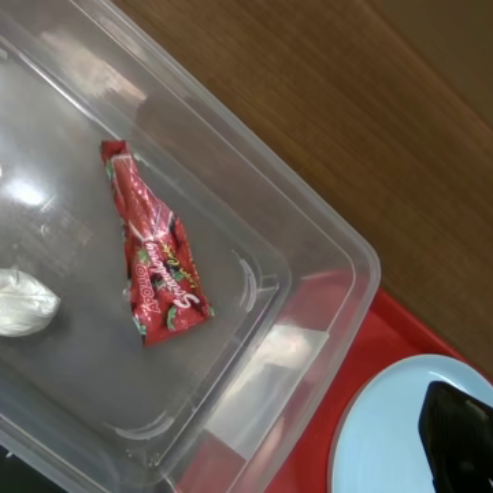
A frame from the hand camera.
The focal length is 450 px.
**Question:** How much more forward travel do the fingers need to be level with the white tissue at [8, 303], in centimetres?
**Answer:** It's 13.7 centimetres.

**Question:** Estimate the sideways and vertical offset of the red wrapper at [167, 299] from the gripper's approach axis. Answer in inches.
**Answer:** To center the red wrapper at [167, 299] on the tool axis, the gripper moves 1.1 inches to the left and 3.5 inches down.

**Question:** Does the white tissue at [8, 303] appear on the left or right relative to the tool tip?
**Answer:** The white tissue at [8, 303]? left.

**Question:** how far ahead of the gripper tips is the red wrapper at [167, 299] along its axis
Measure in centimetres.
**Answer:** Estimated 18.0 centimetres.

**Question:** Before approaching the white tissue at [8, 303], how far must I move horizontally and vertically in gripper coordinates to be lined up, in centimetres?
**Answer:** It's 11.1 centimetres to the left and 6.4 centimetres down in the gripper's frame.

